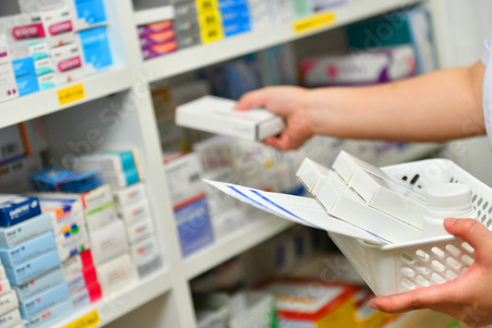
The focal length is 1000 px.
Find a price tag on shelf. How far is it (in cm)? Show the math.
Pixel: (314, 23)
Edges: (294, 28), (335, 16)
Size in the image = √((335 − 294)² + (28 − 16)²) = 43 px
Actual size ≈ 7.0 cm
Distance = focal length × actual size ÷ size in the image = 1000 × 7.0 ÷ 43 = 162.8 cm
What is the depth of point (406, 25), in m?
1.860
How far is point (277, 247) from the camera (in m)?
1.930
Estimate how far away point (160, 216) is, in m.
1.400
